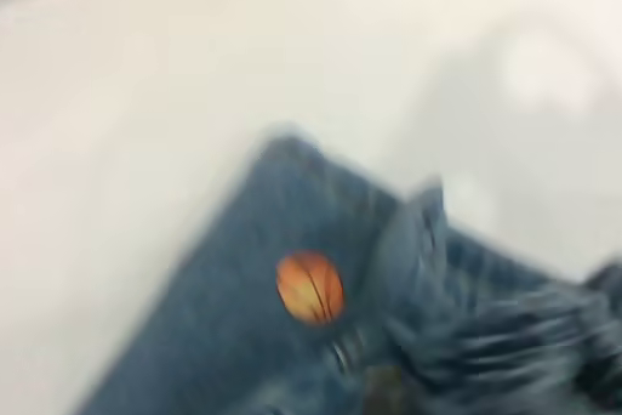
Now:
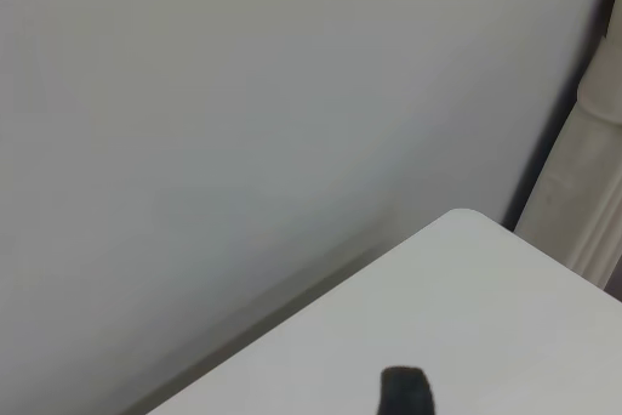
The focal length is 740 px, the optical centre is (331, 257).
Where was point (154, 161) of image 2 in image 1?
out of view
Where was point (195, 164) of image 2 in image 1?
out of view
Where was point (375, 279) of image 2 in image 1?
out of view
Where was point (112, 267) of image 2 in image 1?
out of view
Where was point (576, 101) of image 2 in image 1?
out of view
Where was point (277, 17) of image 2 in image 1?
out of view
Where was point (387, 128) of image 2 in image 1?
out of view
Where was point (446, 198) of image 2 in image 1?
out of view
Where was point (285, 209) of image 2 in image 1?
out of view
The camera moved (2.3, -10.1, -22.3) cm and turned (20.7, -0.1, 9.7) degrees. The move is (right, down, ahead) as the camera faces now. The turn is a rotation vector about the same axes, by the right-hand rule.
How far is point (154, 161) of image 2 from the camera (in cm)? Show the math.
In image 1: out of view, so can't triangulate
Estimated depth ≈ 55.4 cm
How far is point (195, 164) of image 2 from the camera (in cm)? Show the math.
In image 1: out of view, so can't triangulate
Estimated depth ≈ 59.2 cm
